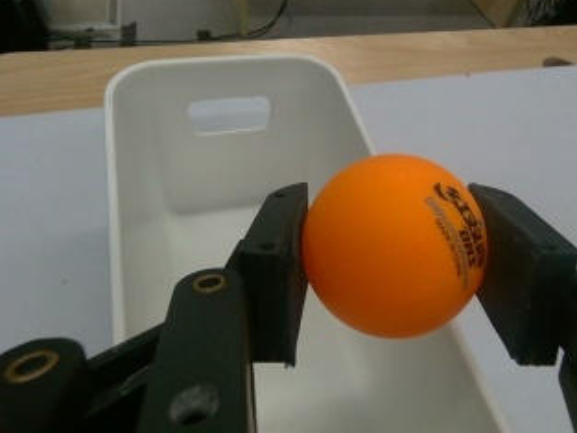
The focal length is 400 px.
Versus the white bin @ [220, 148], is the orange ball further right or further left in the image?
Answer:
right
Relative to the camera, is the orange ball closer or farther than the white bin @ [220, 148]?
Answer:
closer
Fingers open to 0.93 in. Is the orange ball too wide for them? True or false?
Answer:
true
